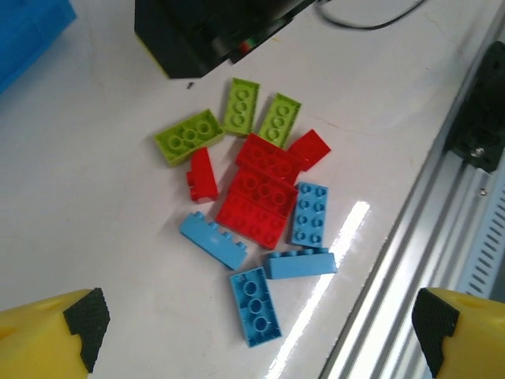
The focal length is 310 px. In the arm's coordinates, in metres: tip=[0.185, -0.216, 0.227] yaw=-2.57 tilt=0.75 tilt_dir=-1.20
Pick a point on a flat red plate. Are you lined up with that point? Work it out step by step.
Flat red plate: at (256, 207)
Where the gripper would land if lowered vertically: (216, 287)
Offset right in the picture: about 0.035 m
Offset up in the picture: about 0.075 m
Picture right, in the arm's axes = (cos(yaw), sin(yaw)) = (cos(-2.57), sin(-2.57)) = (-0.841, -0.541)
Picture up, in the arm's axes = (-sin(yaw), cos(yaw)) = (0.541, -0.841)
Move = offset right * picture right + offset up * picture up = 0.035 * (-0.841, -0.541) + 0.075 * (0.541, -0.841) = (0.011, -0.082) m
New position = tip + move = (0.185, -0.216) + (0.011, -0.082) = (0.196, -0.298) m
Distance to move = sqrt(0.011^2 + (-0.082)^2) = 0.083 m
Lined up (within 0.02 m)? 0.083 >= 0.02, so no
